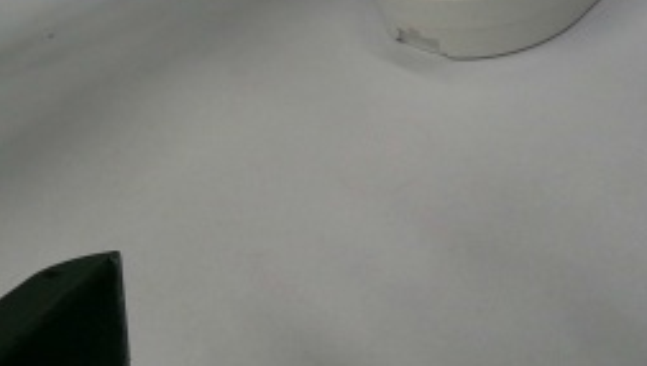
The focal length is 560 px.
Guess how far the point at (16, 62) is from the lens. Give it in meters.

0.380 meters.

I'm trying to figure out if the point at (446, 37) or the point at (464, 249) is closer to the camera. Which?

The point at (464, 249).

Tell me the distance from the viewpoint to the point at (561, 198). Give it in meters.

0.183 meters.

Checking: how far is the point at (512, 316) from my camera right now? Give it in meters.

0.161 meters.

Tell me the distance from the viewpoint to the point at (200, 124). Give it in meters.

0.270 meters.

